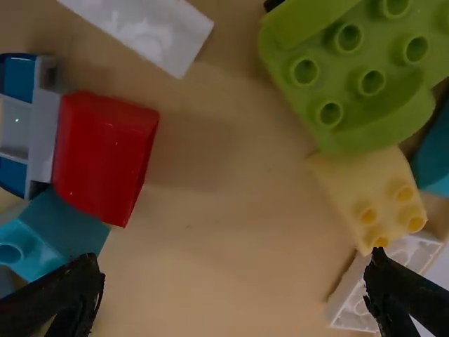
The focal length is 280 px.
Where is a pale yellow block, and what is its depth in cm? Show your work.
Pixel: (375, 193)
Opposite edges: (335, 207), (410, 170)
Apparent size = √((410 − 335)² + (207 − 170)²) = 84 px
Actual size ≈ 3.2 cm
Depth = focal length × actual size / apparent size = 280 × 3.2 / 84 = 10.7 cm
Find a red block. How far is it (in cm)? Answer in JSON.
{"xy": [106, 155], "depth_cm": 8.1}
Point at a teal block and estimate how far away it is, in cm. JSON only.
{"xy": [57, 232], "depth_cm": 9.3}
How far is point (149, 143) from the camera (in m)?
0.087
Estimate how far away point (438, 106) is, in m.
0.117
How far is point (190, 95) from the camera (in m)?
0.105
